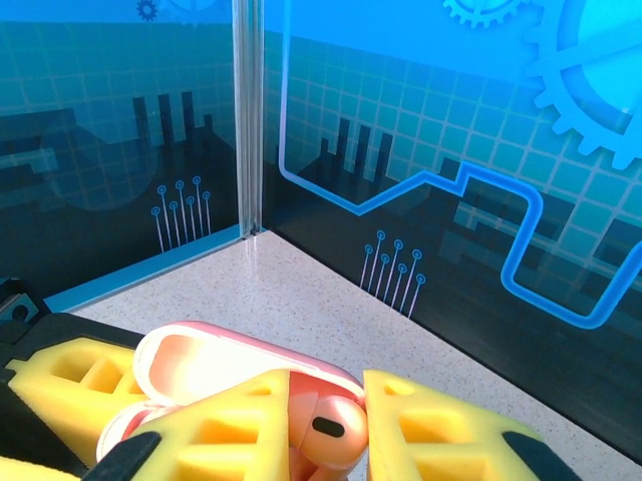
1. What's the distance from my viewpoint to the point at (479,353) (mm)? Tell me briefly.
The depth of the point at (479,353) is 618 mm.
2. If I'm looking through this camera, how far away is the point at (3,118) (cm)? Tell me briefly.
The estimated depth of the point at (3,118) from the camera is 52.3 cm.
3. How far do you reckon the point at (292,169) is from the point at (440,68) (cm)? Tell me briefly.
As the crow flies, the point at (292,169) to the point at (440,68) is 35.5 cm.
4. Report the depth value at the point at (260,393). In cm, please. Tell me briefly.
The point at (260,393) has a depth from the camera of 8.0 cm.
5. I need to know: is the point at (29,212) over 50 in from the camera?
No.
